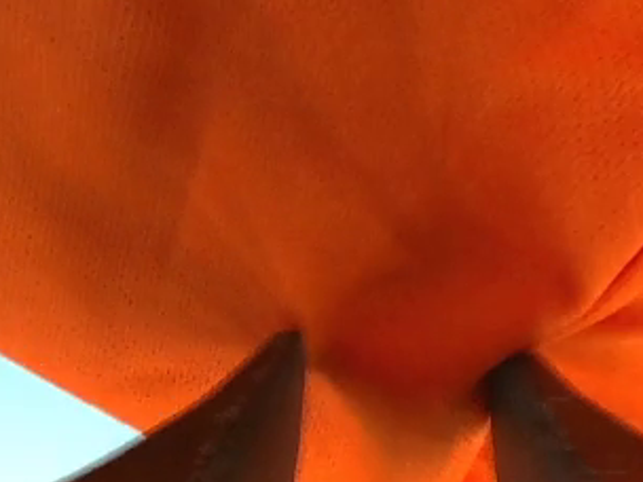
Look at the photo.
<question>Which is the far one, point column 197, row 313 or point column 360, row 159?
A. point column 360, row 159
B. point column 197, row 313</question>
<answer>B</answer>
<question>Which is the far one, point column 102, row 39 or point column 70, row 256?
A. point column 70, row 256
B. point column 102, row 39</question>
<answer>A</answer>
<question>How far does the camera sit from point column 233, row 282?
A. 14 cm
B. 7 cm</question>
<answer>A</answer>
